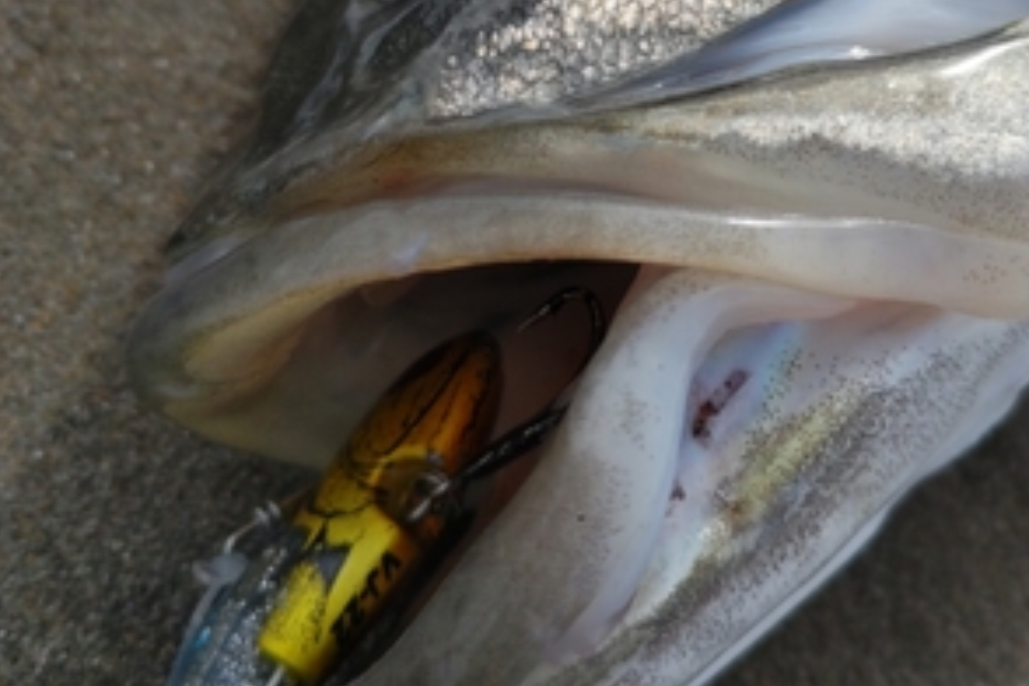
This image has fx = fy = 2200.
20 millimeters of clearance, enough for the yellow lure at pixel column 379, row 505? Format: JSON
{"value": true}

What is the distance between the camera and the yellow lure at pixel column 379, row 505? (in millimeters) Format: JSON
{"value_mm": 147}

